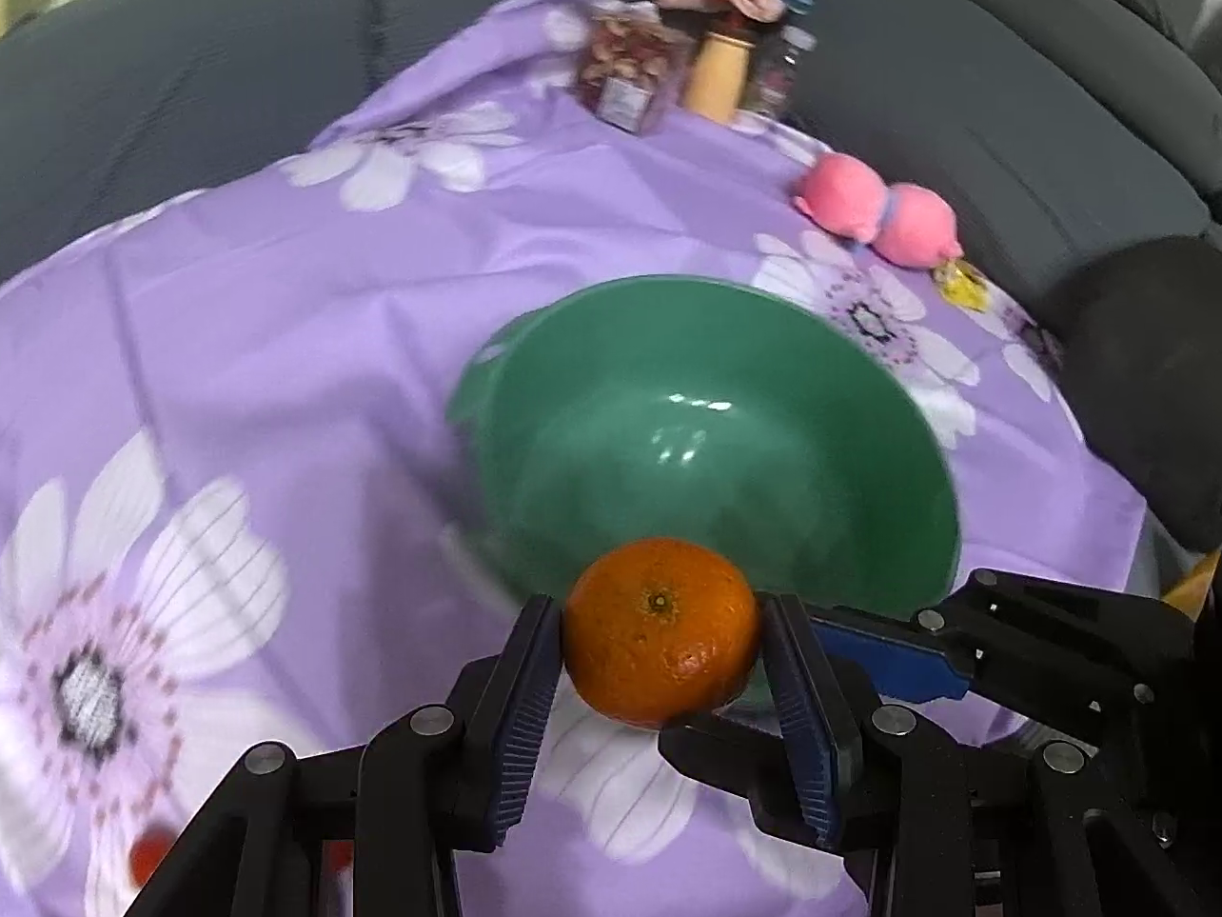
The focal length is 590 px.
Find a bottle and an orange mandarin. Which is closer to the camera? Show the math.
Bottle: at (719, 76), depth ≈ 60.1 cm
Orange mandarin: at (660, 629), depth ≈ 10.5 cm
Comparison: 10.5 < 60.1
Closer to the camera: orange mandarin
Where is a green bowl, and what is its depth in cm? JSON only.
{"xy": [721, 444], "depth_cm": 31.5}
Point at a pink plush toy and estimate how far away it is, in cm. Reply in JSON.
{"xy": [878, 211], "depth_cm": 51.7}
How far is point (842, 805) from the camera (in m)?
0.066
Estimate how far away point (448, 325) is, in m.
0.306
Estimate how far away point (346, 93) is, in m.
0.411
